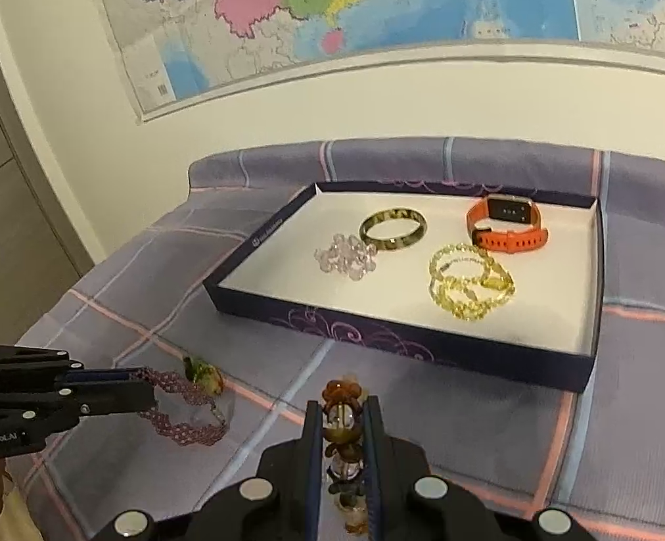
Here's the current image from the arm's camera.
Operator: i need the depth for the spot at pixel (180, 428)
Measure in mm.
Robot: 240 mm
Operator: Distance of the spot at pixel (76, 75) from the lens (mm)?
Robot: 796 mm
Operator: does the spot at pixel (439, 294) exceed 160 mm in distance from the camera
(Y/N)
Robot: Y
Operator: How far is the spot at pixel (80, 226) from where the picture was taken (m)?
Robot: 1.312 m
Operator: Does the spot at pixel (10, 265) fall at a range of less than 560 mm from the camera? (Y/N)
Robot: N
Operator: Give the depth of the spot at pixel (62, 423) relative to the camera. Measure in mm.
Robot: 158 mm
